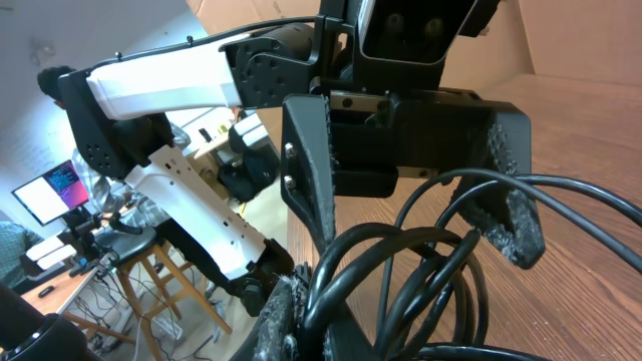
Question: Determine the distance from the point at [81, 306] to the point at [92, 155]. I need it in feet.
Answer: 11.6 feet

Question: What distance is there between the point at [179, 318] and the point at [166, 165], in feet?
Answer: 8.4 feet

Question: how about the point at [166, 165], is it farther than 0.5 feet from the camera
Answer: yes

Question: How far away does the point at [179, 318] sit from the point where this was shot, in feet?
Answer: 8.3 feet

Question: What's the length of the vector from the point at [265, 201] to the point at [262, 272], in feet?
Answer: 11.5 feet

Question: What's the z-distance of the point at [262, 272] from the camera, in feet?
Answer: 1.5 feet

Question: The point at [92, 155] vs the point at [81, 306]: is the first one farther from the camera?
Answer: no

